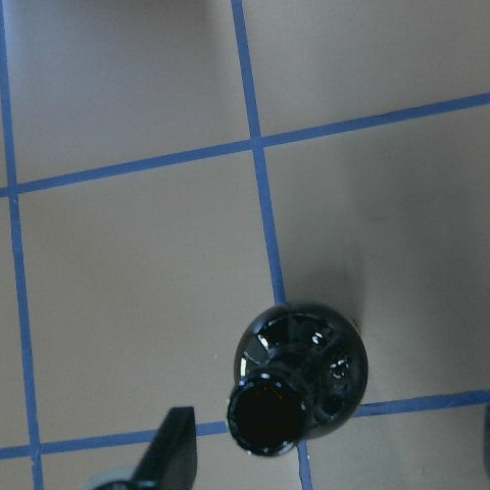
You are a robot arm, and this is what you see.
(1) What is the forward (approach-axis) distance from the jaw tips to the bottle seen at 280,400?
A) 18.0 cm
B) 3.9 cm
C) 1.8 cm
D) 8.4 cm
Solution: C
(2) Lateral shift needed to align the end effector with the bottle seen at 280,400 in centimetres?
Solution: left by 2.0 cm
